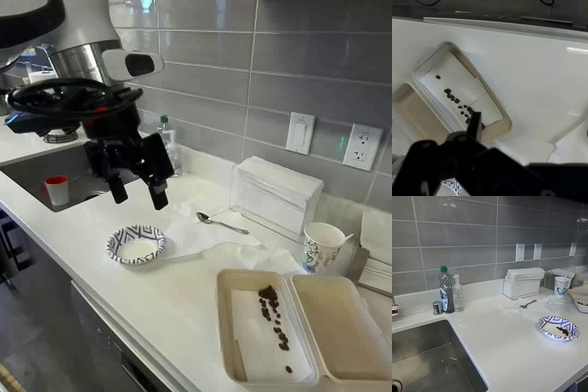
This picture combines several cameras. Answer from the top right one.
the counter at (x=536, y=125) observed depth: 48 centimeters
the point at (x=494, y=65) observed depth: 45 centimeters
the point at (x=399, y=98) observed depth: 57 centimeters
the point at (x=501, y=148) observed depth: 53 centimeters
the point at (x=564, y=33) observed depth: 40 centimeters
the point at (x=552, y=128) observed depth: 47 centimeters
